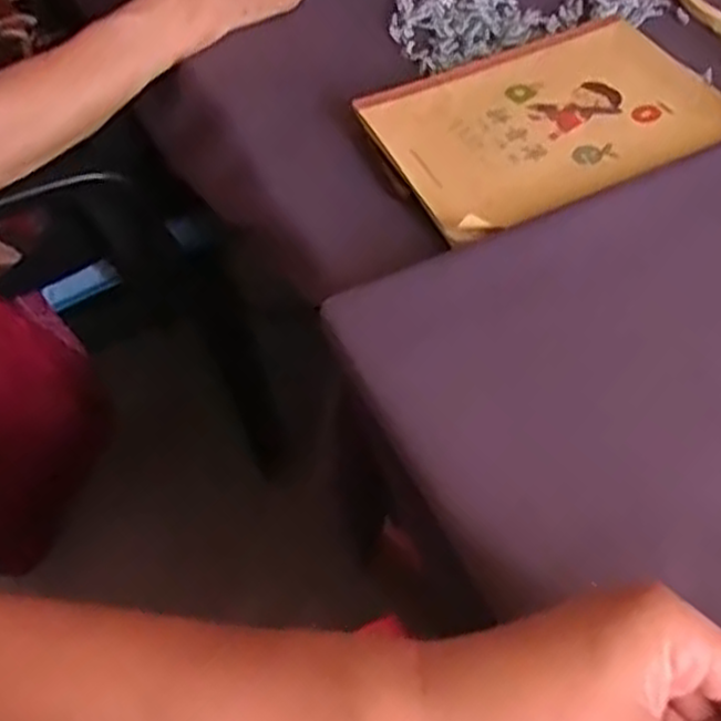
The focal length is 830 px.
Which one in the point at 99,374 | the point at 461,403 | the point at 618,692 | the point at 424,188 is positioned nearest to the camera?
the point at 618,692

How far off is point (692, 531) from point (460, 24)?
42.2 centimetres

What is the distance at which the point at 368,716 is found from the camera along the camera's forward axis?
251 mm

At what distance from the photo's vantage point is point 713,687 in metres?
0.263

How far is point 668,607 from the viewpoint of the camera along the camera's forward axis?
0.259m

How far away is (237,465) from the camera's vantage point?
1107mm

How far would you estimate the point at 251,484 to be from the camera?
3.696 ft

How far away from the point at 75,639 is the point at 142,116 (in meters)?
0.435

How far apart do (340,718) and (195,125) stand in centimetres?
45.3

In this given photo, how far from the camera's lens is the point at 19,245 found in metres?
0.658

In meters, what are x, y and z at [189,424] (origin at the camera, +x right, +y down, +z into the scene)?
(-0.211, 0.080, 1.038)

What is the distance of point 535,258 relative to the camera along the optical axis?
1.422 feet

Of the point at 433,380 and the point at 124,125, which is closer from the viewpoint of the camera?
the point at 433,380

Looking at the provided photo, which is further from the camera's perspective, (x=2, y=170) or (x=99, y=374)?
(x=99, y=374)

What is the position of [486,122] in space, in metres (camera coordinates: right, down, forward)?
(0.081, -0.151, 0.533)

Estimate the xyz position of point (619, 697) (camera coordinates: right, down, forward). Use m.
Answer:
(0.077, 0.100, 0.242)

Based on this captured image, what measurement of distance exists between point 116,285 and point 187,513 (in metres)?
0.429

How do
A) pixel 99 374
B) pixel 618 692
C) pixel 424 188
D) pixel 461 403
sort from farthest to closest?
1. pixel 99 374
2. pixel 424 188
3. pixel 461 403
4. pixel 618 692

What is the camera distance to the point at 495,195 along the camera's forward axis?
49.4 cm

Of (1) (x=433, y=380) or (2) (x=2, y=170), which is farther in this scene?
(2) (x=2, y=170)

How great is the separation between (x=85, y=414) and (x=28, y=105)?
1.513 feet

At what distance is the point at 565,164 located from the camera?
51.2 cm

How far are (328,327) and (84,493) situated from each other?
661 mm
